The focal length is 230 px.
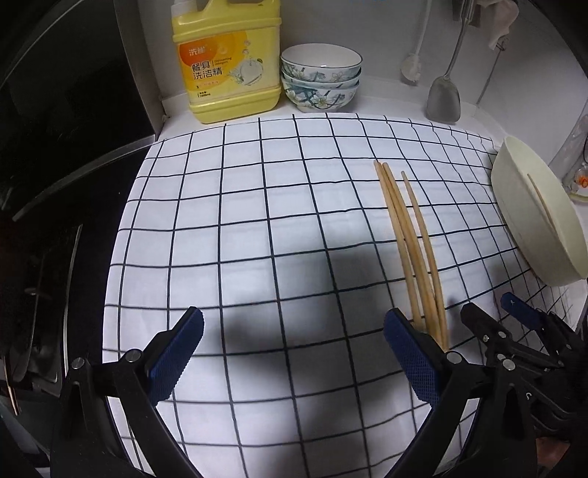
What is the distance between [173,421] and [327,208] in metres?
0.24

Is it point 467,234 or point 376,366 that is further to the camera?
point 467,234

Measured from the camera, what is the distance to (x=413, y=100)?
36.2cm

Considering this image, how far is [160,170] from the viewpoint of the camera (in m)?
0.23

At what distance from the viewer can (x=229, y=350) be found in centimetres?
15.4

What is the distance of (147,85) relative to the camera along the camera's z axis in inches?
8.86

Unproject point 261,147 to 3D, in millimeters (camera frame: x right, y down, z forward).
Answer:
(-40, -119, 253)

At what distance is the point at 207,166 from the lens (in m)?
0.24

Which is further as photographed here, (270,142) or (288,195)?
(270,142)

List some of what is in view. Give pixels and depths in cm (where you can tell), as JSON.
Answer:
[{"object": "brush", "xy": [412, 66]}, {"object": "dark stove", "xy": [52, 270]}, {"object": "yellow detergent jug", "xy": [226, 63], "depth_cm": 20.7}, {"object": "metal spatula", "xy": [444, 97], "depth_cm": 28.3}]

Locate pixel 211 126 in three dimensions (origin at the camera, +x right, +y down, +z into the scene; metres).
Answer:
(-0.121, -0.177, 0.284)

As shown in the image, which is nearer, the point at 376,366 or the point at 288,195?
the point at 376,366

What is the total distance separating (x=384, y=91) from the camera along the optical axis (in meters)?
0.35

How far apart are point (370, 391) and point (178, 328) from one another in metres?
0.14

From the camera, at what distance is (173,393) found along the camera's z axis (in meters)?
0.13

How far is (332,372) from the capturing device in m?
0.15

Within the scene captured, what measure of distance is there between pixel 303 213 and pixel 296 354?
12.8 centimetres

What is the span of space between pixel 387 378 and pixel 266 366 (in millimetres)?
95
